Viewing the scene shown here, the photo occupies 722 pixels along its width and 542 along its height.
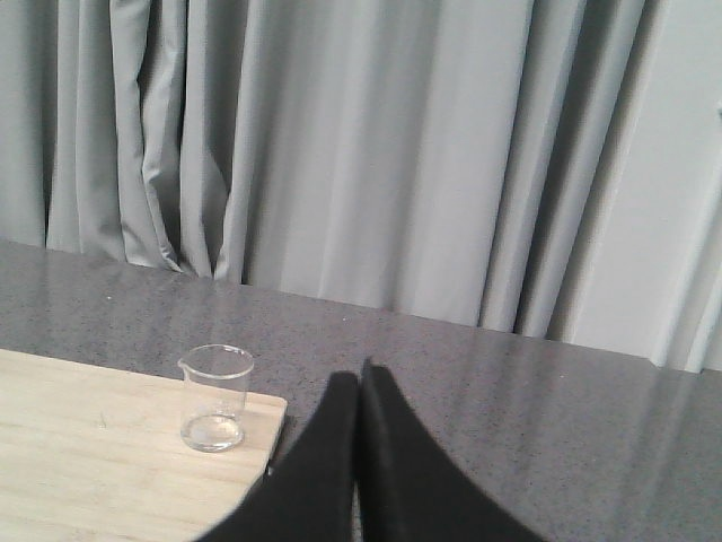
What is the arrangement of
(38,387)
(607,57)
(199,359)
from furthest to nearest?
(607,57) → (38,387) → (199,359)

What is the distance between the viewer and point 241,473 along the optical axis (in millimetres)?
374

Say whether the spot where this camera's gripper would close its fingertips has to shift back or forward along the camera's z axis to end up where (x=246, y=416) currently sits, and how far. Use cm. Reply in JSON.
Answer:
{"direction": "forward", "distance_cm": 32.5}

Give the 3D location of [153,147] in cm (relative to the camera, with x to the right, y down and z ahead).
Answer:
(-27.8, -14.7, 73.2)

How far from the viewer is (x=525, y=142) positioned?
0.725m

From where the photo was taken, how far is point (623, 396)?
0.644 meters

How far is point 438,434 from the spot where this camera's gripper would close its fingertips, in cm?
40.7

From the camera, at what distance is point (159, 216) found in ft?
2.508

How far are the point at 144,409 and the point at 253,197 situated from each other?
404 millimetres

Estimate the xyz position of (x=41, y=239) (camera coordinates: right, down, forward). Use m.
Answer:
(-0.469, -0.028, 0.807)

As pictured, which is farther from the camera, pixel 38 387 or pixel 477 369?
pixel 477 369

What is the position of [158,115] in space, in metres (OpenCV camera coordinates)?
(-0.268, -0.186, 0.723)

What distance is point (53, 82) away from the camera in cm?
76.2

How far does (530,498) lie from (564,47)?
526 mm

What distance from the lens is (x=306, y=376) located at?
56.2 cm

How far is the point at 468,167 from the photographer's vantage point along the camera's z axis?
734 millimetres

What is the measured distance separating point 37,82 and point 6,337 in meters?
0.400

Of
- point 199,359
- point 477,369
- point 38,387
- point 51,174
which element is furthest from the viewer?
point 51,174

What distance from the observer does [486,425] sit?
0.529m

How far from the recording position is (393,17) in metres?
0.701

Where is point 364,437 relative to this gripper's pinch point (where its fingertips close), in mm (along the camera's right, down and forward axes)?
(-1, -2, -24)

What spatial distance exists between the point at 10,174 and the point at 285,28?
0.435m

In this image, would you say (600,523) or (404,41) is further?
(404,41)

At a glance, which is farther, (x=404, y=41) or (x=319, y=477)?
(x=404, y=41)

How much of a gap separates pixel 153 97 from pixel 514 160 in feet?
1.570

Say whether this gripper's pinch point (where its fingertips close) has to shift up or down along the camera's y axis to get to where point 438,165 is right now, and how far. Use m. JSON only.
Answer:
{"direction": "up", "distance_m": 0.159}

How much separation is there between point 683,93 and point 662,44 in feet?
0.213
